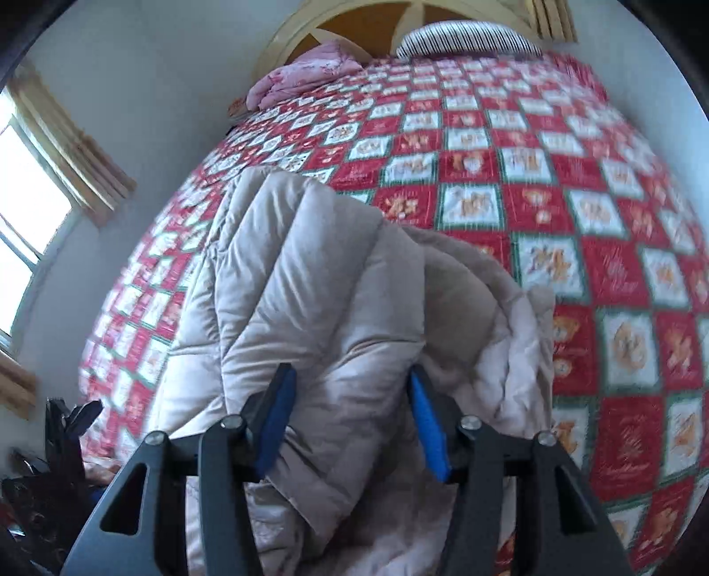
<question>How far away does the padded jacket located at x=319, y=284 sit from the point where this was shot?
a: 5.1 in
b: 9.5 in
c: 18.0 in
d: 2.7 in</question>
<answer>a</answer>
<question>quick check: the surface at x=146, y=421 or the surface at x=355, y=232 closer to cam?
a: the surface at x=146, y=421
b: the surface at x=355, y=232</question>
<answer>b</answer>
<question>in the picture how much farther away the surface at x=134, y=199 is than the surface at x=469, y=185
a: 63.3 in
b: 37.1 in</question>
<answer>b</answer>
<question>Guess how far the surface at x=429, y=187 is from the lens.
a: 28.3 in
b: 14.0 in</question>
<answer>b</answer>
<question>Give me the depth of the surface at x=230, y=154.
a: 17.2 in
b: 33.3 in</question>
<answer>b</answer>
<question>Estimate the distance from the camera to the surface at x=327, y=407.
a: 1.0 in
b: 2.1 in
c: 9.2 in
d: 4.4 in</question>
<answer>d</answer>
